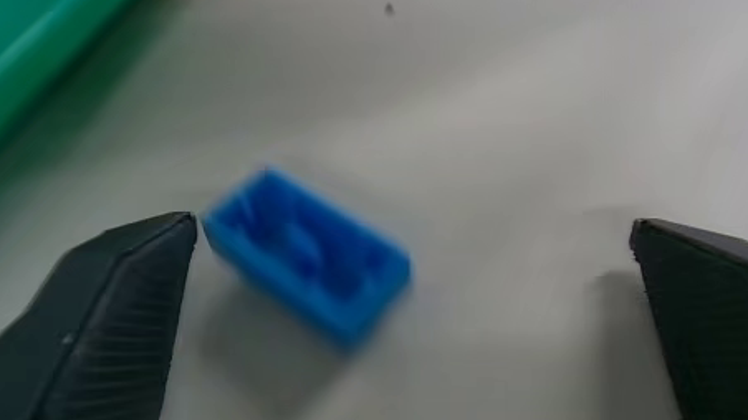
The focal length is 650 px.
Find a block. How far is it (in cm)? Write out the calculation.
Position in the image: (308, 255)
Opposite edges: (272, 297), (334, 209)
Size in the image = sqrt((334 - 272)^2 + (297 - 209)^2) = 108 px
Physical size: about 1.7 cm
Depth = focal length * physical size / size in the image = 650 * 1.7 / 108 = 10.2 cm
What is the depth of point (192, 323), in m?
0.111
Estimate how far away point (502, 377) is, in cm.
10.0
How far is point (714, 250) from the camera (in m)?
0.081
